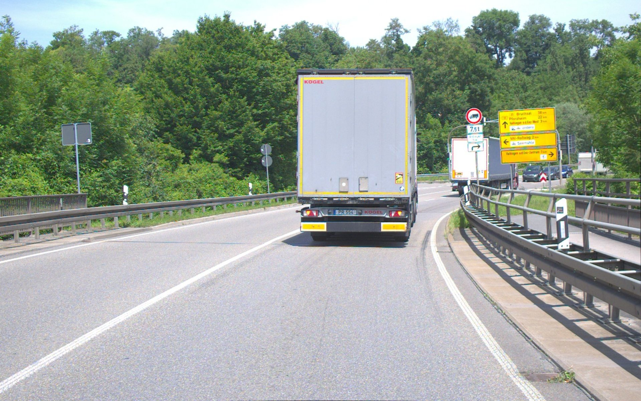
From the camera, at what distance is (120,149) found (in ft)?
138

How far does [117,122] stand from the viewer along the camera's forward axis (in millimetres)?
39557

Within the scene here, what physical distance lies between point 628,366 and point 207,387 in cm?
327

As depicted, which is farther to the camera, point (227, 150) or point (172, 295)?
point (227, 150)

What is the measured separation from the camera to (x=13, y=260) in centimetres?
2062

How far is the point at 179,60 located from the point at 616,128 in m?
34.4

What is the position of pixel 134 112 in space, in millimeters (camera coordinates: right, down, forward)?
(-6563, -2985, 40722)

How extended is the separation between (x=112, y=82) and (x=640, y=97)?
18.4m

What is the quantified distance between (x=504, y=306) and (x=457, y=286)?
2712mm

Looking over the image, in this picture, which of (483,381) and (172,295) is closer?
(483,381)

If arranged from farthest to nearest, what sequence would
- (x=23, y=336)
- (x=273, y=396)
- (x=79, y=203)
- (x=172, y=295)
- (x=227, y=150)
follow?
(x=227, y=150), (x=79, y=203), (x=172, y=295), (x=23, y=336), (x=273, y=396)

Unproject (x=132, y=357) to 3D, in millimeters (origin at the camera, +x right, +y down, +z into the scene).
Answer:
(-1591, 1368, 9773)

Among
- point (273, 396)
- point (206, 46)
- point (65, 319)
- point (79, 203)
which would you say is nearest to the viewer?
point (273, 396)

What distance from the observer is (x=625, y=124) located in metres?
35.3

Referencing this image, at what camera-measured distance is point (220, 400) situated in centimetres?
798

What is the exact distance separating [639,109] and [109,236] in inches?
687

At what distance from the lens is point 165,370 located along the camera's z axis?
916 centimetres

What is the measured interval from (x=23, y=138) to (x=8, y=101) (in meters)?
1.77

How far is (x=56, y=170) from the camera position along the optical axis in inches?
1462

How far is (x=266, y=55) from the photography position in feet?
225

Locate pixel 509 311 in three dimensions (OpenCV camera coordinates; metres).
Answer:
(2.20, 1.32, 13.20)

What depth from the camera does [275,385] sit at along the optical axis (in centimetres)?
848

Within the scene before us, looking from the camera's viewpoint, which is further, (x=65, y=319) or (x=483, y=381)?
(x=65, y=319)
